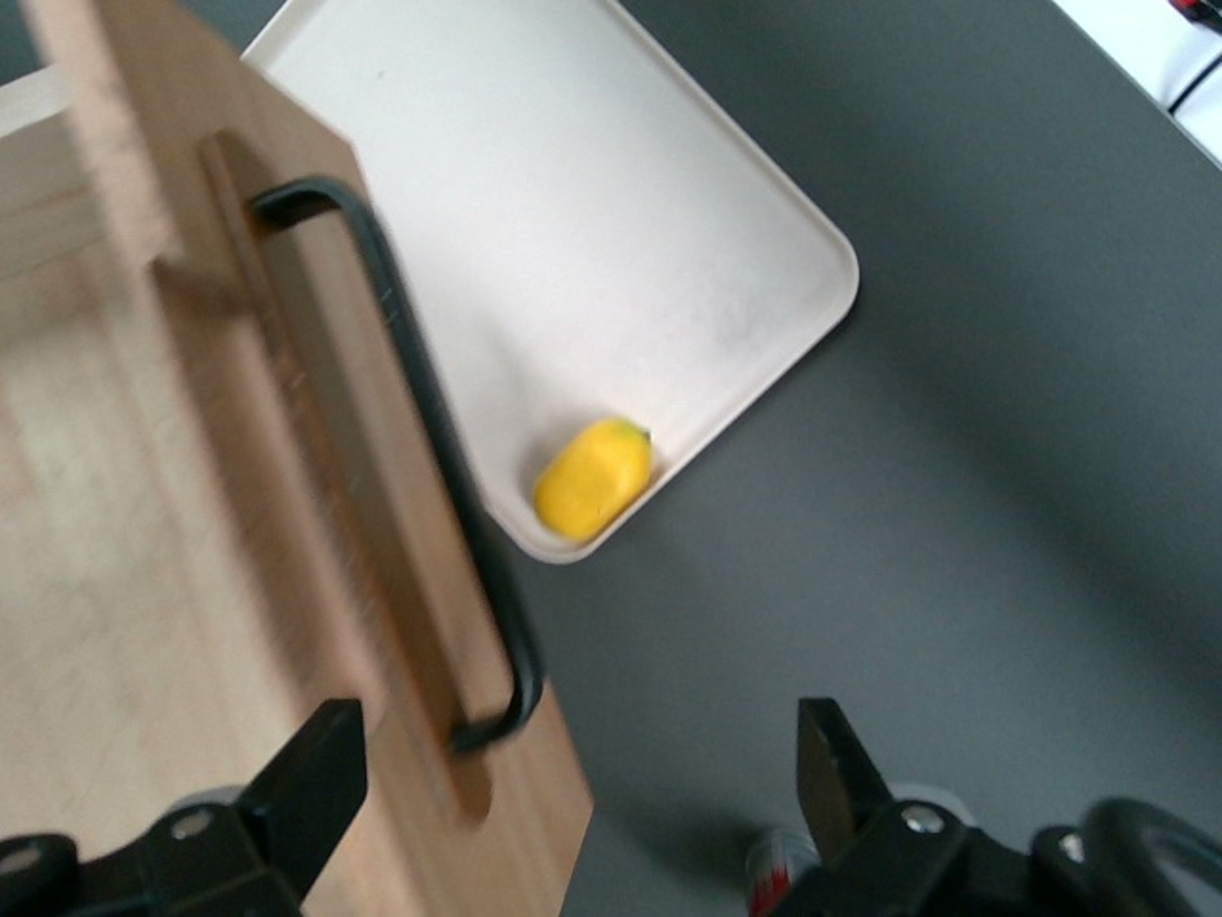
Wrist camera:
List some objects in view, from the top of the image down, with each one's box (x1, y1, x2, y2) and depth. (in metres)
1. white tray: [246, 0, 857, 562]; 0.454 m
2. wooden drawer: [0, 0, 590, 915]; 0.155 m
3. white tray: [1056, 0, 1222, 162]; 0.407 m
4. yellow toy lemon: [533, 418, 653, 541]; 0.421 m

